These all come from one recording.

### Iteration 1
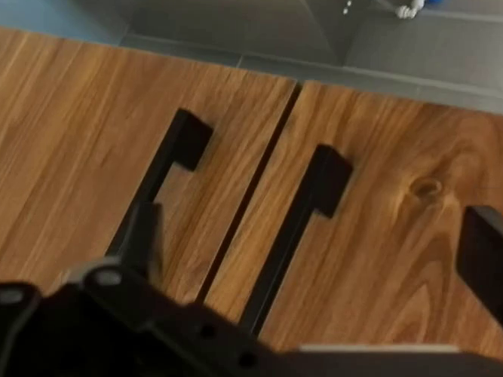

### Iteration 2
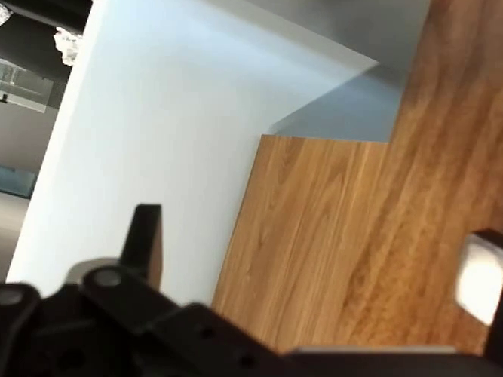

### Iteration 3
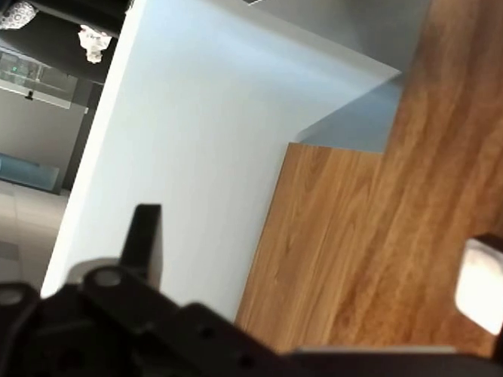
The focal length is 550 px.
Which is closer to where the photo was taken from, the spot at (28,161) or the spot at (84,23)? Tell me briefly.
The spot at (84,23) is closer to the camera.
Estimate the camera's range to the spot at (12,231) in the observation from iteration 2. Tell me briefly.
The depth is 515.9 centimeters.
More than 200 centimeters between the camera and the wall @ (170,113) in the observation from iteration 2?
no
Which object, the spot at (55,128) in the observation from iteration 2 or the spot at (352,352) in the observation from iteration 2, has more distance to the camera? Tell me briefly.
Looks like the spot at (55,128) in the observation from iteration 2.
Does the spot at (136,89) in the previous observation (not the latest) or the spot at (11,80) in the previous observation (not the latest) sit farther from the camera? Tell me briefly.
The spot at (11,80) in the previous observation (not the latest) is more distant.
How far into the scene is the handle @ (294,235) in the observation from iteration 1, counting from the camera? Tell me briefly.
Maybe 29.5 centimeters.
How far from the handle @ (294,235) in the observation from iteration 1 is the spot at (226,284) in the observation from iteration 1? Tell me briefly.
About 6.6 centimeters.
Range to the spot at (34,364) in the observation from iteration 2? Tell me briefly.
Roughly 10.7 centimeters.
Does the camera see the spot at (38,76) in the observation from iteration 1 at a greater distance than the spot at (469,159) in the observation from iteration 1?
yes
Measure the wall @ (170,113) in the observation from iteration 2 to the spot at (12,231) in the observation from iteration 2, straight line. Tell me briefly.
Approximately 483.1 centimeters.
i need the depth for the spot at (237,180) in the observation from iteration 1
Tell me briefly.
Depth: 36.4 centimeters.
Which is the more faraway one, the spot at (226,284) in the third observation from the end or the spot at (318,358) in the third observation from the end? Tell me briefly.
The spot at (226,284) in the third observation from the end lies farther out.
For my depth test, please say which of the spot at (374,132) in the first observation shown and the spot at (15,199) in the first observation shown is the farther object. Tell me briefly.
the spot at (15,199) in the first observation shown
